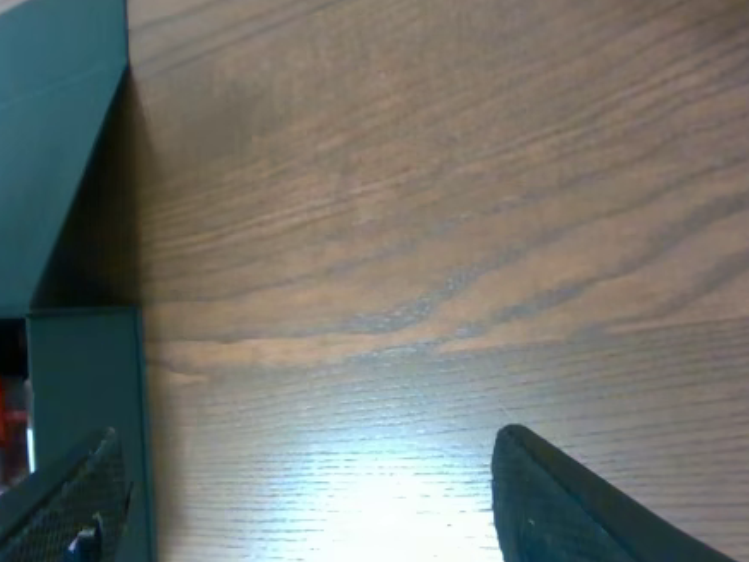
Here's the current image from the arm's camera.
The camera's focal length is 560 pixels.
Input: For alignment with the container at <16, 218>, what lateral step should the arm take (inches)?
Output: left 7.1
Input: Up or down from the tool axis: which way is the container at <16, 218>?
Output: down
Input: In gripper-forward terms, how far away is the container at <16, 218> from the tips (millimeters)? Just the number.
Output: 253
